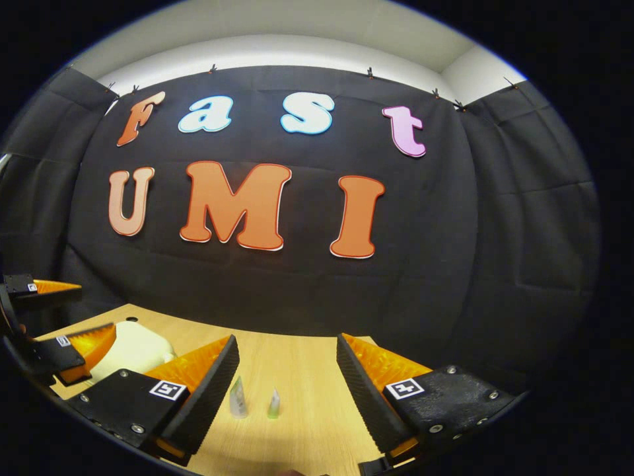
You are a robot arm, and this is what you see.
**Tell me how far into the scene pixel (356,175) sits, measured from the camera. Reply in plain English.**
The distance from the camera to pixel (356,175) is 67.8 centimetres.

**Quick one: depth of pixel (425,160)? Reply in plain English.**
Pixel (425,160) appears at a camera distance of 71.2 centimetres.

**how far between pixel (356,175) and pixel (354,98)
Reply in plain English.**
The estimated distance from pixel (354,98) to pixel (356,175) is 38.4 centimetres.

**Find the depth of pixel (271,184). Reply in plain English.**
From where the picture was taken, pixel (271,184) is about 63.8 centimetres away.

